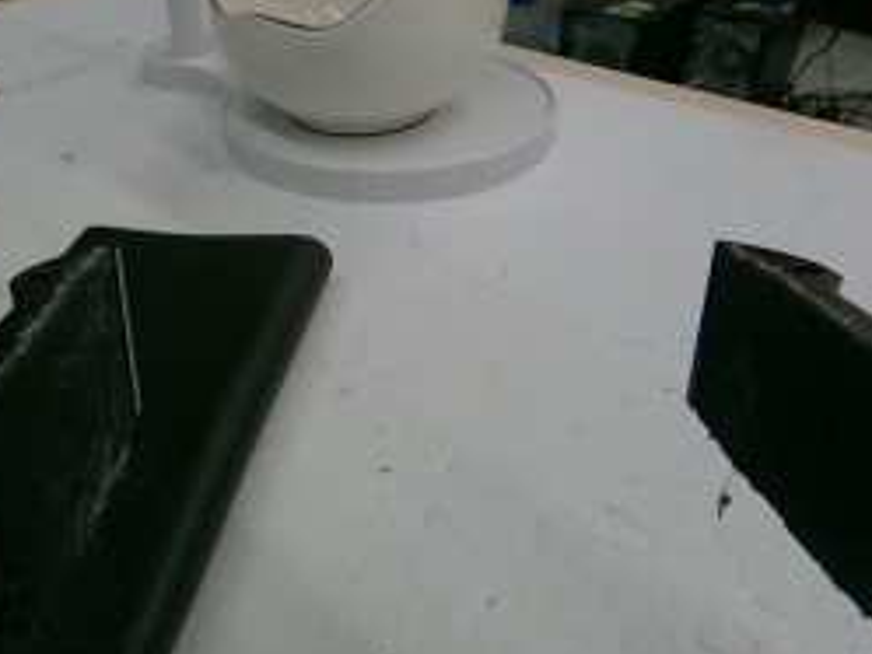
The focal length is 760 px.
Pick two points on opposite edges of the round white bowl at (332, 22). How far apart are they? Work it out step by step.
Physical size ≈ 12.3 cm
Edges: (215, 22), (502, 22)
Apparent size = 502 - 215 = 287 px
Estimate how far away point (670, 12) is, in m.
1.489
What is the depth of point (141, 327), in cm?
23.5
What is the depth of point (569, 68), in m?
0.483
